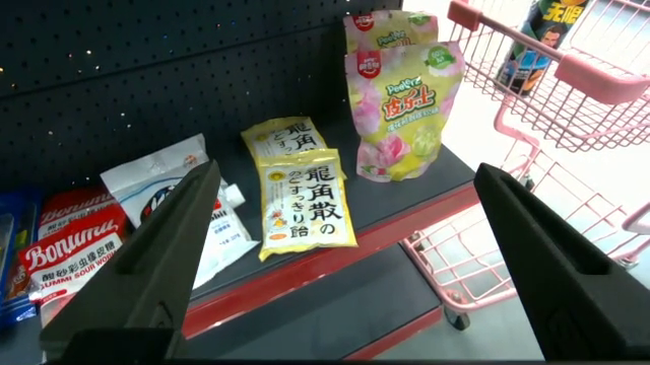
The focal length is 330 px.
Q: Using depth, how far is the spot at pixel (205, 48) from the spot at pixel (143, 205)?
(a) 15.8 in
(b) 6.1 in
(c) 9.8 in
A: (c)
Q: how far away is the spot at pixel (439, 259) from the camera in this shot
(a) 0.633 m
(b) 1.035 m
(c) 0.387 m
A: (b)
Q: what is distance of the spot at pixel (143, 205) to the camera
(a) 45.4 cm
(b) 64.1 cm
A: (a)
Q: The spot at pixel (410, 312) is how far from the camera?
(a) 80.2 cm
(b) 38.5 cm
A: (a)
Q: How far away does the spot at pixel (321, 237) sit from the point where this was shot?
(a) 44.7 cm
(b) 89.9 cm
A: (a)
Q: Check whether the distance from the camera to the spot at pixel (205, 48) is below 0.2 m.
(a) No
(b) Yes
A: (a)
